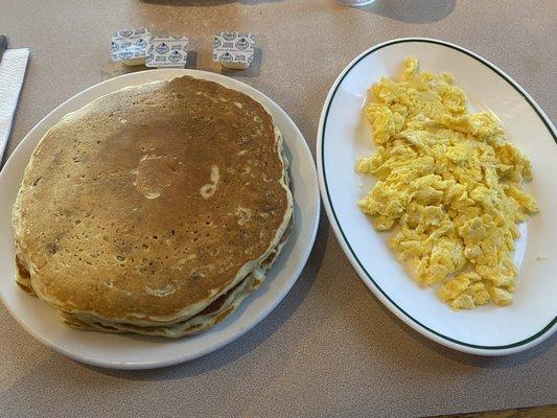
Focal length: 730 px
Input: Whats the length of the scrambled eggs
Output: 0.223 m
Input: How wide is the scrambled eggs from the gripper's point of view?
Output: 0.142 m
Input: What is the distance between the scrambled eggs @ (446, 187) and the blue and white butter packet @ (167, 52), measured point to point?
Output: 0.305 m
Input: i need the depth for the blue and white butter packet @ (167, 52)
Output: 0.724 m
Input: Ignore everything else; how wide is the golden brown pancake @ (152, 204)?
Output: 0.231 m
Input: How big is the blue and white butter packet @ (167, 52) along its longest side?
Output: 0.041 m
